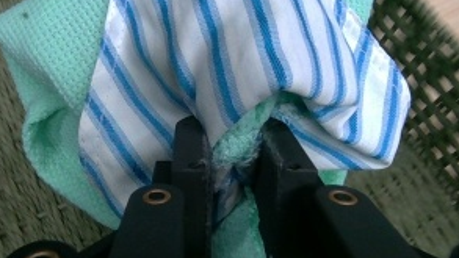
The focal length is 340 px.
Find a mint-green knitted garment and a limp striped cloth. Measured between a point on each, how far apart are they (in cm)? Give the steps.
Mint-green knitted garment: pixel (47, 32), depth ≈ 10.9 cm
Limp striped cloth: pixel (234, 32), depth ≈ 8.6 cm
Difference in the image plane ≈ 5.8 cm
Depth difference = 10.9 - 8.6 = 2.3 cm
Straight-line distance = sqrt(difference in the image plane^2 + depth difference^2) = sqrt(5.8^2 + 2.3^2) = 6.2 cm
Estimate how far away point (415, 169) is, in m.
0.206
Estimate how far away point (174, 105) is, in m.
0.105
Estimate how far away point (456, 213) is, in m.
0.198
